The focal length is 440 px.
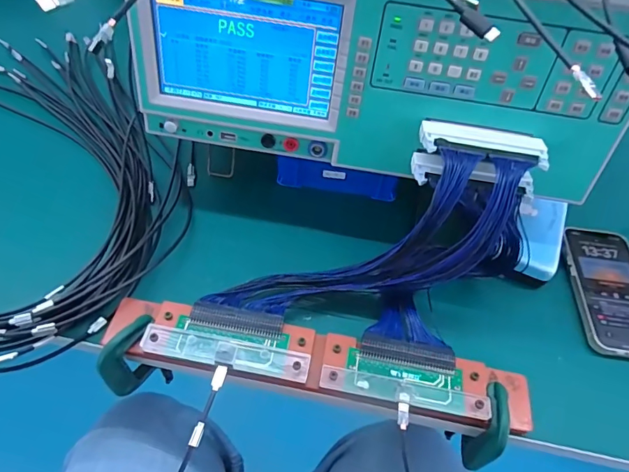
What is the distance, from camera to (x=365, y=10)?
1.095 feet

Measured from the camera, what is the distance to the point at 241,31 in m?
0.360

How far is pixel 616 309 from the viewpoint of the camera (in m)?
0.435

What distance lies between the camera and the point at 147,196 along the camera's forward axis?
0.472 metres

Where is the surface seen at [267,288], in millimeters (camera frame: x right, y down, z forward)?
(-43, 49, 408)

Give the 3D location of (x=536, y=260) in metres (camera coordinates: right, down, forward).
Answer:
(0.225, 0.025, 0.446)

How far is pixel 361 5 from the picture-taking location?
33.2 cm

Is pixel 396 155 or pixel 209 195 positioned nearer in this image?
pixel 396 155

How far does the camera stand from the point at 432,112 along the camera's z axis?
375 millimetres

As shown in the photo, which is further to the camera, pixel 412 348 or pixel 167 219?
pixel 167 219

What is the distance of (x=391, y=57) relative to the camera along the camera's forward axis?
352 millimetres

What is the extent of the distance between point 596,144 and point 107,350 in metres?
0.444

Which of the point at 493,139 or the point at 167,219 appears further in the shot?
the point at 167,219

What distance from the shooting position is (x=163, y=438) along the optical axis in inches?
18.16

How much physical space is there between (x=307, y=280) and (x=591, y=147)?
0.893ft

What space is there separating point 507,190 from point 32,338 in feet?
1.316

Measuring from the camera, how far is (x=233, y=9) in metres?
0.352

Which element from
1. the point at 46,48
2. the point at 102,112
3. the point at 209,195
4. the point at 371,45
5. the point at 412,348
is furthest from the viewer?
the point at 46,48

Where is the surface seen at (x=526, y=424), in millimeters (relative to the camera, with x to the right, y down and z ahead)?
(174, 155, 362)

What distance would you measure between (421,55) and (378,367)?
258 millimetres

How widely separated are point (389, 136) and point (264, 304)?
0.187 metres

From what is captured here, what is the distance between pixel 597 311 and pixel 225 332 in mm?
359

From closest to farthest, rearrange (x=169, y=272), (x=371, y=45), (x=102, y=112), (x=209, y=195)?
(x=371, y=45), (x=169, y=272), (x=209, y=195), (x=102, y=112)
